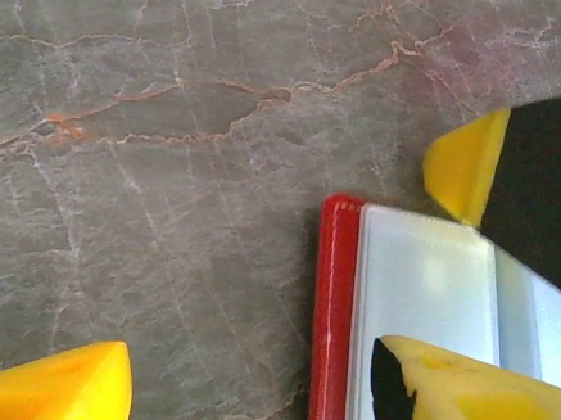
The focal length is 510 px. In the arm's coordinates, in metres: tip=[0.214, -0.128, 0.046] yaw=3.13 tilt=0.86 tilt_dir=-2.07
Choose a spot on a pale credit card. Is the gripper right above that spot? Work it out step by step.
Pale credit card: pixel (421, 293)
Where the gripper would land: (177, 354)
Offset right in the image ≈ 0.071 m
Offset up in the image ≈ 0.016 m
Image right, in the arm's axes = (cos(yaw), sin(yaw)) = (cos(3.13), sin(3.13)) = (-1.000, 0.012)
Image up, in the arm's axes = (-sin(yaw), cos(yaw)) = (-0.012, -1.000)
Move = offset right × image right + offset up × image up = 0.071 × (-1.000, 0.012) + 0.016 × (-0.012, -1.000) = (-0.071, -0.015) m
Goal = tip + move = (0.214, -0.128) + (-0.071, -0.015) = (0.143, -0.143) m
Distance to move = √((-0.071)² + (-0.015)²) = 0.073 m
Lined up (within 0.02 m)? 0.073 ≥ 0.02, so no
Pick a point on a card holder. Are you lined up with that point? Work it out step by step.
Card holder: pixel (333, 330)
Where the gripper would land: (177, 354)
Offset right in the image ≈ 0.040 m
Offset up in the image ≈ 0.005 m
Image right, in the arm's axes = (cos(yaw), sin(yaw)) = (cos(3.13), sin(3.13)) = (-1.000, 0.012)
Image up, in the arm's axes = (-sin(yaw), cos(yaw)) = (-0.012, -1.000)
Move = offset right × image right + offset up × image up = 0.040 × (-1.000, 0.012) + 0.005 × (-0.012, -1.000) = (-0.040, -0.005) m
Goal = tip + move = (0.214, -0.128) + (-0.040, -0.005) = (0.174, -0.133) m
Distance to move = √((-0.040)² + (-0.005)²) = 0.040 m
Lined up (within 0.02 m)? 0.040 ≥ 0.02, so no
